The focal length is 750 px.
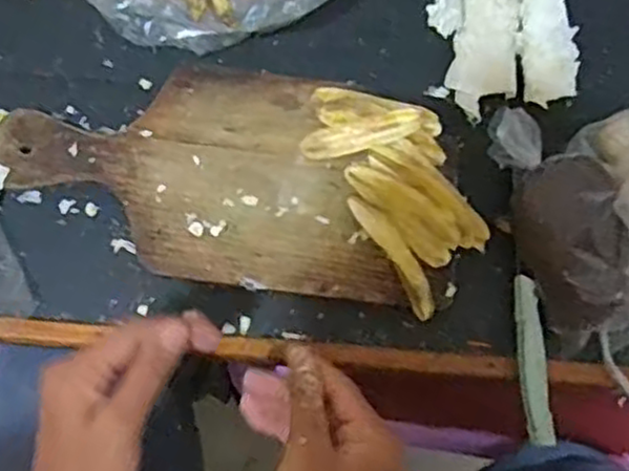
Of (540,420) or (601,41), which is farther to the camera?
(601,41)

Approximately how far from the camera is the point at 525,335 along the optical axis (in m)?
0.53

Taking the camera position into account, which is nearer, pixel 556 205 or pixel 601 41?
pixel 556 205

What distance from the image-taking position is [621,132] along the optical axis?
1.778ft

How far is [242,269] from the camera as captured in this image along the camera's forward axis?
52.4cm

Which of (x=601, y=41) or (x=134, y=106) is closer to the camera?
(x=134, y=106)

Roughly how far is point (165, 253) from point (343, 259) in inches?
4.92

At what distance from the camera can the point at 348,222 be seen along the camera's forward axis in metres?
0.54

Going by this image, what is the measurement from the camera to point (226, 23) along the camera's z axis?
0.53 m

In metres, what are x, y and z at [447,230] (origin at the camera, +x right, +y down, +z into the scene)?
(0.088, -0.005, 0.514)

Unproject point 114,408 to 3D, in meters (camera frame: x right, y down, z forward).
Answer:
(-0.102, 0.087, 0.382)

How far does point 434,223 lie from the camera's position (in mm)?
516

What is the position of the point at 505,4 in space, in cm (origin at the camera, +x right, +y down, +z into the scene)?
(14.6, -17.8, 57.2)

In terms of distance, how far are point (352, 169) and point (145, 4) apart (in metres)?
0.20

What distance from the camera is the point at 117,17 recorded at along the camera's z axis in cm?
54.5

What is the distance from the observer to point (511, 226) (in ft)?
1.78

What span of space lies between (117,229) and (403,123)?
0.22 meters

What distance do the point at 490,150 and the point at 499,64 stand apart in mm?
72

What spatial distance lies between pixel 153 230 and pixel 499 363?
25.5 centimetres

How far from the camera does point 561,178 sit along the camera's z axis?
0.52m

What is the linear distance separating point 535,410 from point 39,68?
431mm
